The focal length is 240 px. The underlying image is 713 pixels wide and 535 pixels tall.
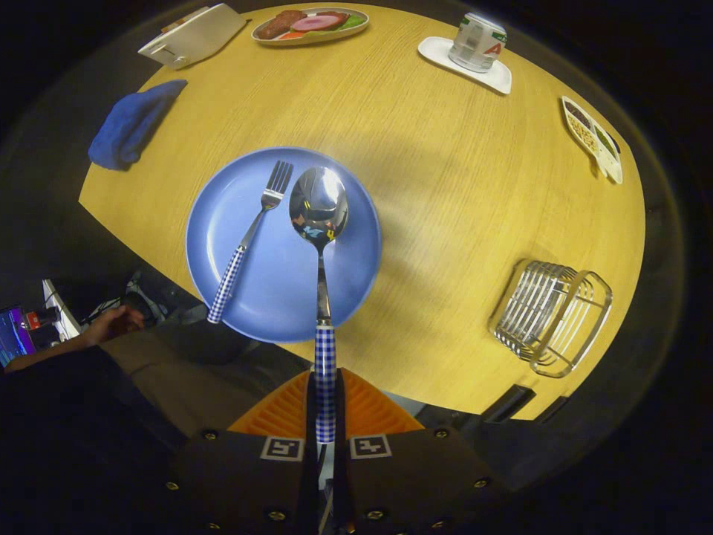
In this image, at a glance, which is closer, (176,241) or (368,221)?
(368,221)

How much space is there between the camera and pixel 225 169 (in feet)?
0.646

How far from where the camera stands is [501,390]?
253 mm

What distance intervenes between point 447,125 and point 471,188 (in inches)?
3.42

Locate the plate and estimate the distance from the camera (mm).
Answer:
[284, 297], 243 mm

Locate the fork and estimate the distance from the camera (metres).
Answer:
(270, 199), 0.224 metres

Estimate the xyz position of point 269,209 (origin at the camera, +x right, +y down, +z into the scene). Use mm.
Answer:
(-86, -69, 229)

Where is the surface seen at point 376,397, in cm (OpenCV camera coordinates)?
(1.1, 7.1, 10.1)

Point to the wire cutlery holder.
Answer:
(549,316)

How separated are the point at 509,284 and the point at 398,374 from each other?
172 mm

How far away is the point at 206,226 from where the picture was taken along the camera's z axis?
0.224 m

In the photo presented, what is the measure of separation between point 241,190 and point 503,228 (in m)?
0.279

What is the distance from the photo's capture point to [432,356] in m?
0.250

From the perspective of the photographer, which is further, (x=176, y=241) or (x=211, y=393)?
(x=176, y=241)

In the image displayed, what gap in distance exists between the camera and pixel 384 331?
0.817 feet

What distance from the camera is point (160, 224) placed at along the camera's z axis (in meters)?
0.247

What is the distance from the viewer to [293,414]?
8.4 centimetres

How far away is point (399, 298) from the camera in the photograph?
243mm

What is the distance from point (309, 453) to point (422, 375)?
23.0 centimetres
